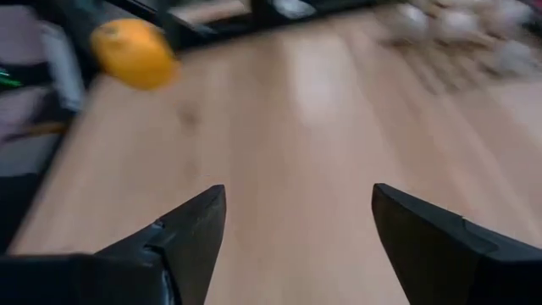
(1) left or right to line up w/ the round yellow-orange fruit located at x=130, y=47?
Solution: left
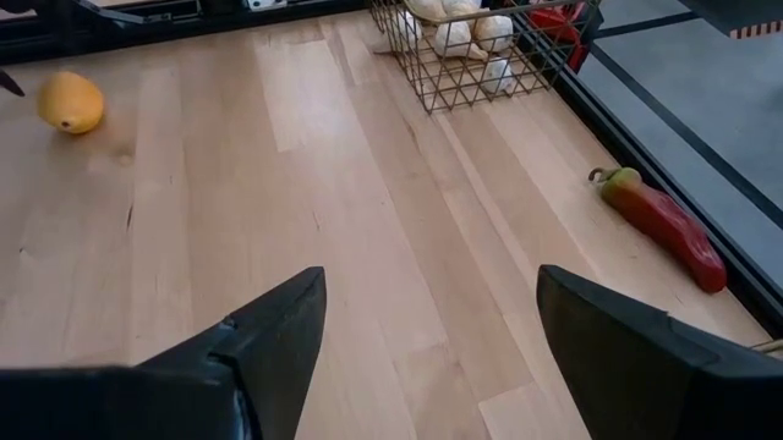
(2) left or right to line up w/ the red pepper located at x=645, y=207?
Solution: right
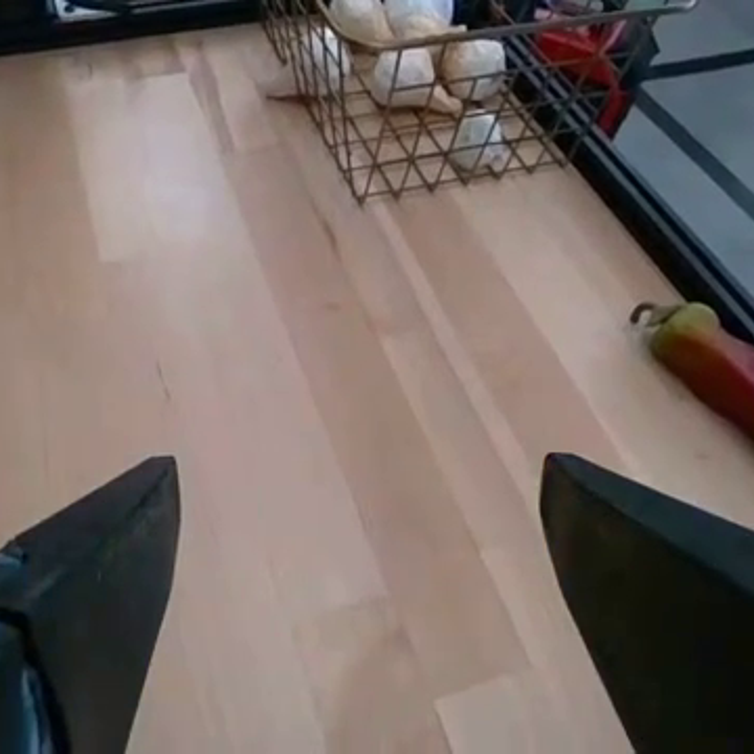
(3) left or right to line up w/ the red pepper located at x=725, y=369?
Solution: right
